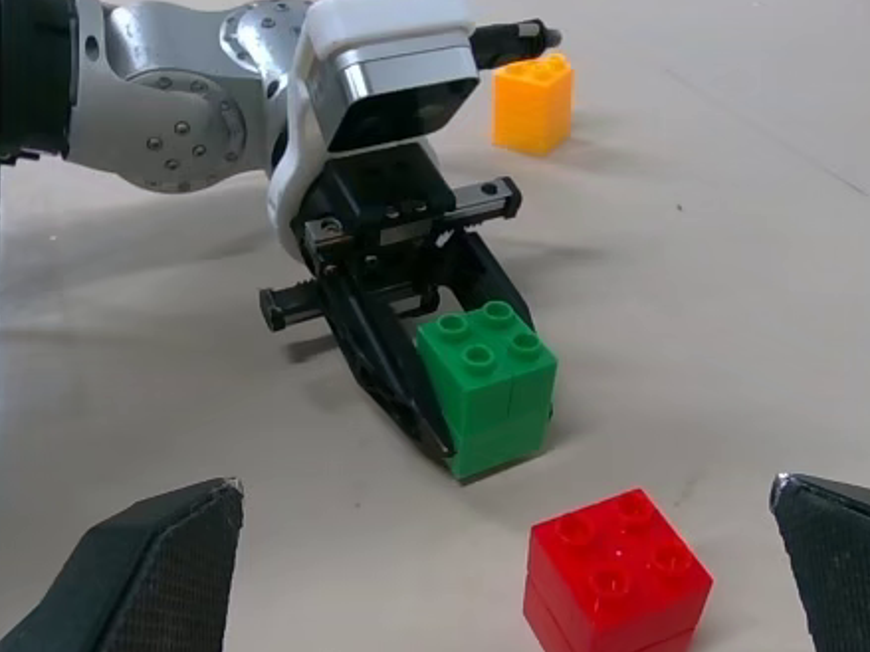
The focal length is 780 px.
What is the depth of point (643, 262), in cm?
31.1
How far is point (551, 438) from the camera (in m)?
0.25
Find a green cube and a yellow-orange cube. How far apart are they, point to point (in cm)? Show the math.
Green cube: pixel (488, 385), depth ≈ 21.6 cm
Yellow-orange cube: pixel (532, 102), depth ≈ 36.4 cm
Gap in the image plane ≈ 14.3 cm
Depth gap = 36.4 − 21.6 = 14.8 cm
Distance = √(gap in the image plane² + depth gap²) = √(14.3² + 14.8²) = 20.6 cm
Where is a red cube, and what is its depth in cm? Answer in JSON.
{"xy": [617, 591], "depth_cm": 16.9}
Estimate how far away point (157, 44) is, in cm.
26.2
